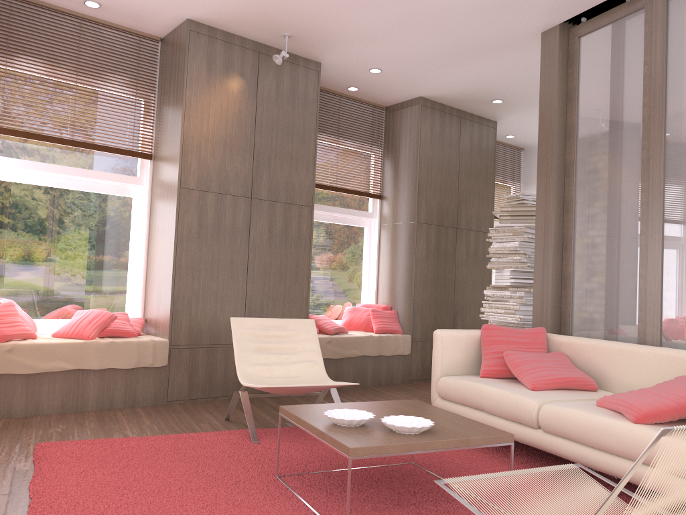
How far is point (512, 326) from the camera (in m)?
6.014
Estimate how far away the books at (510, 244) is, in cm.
612.3
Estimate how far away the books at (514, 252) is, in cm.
614.6
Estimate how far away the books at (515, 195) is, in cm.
613.5
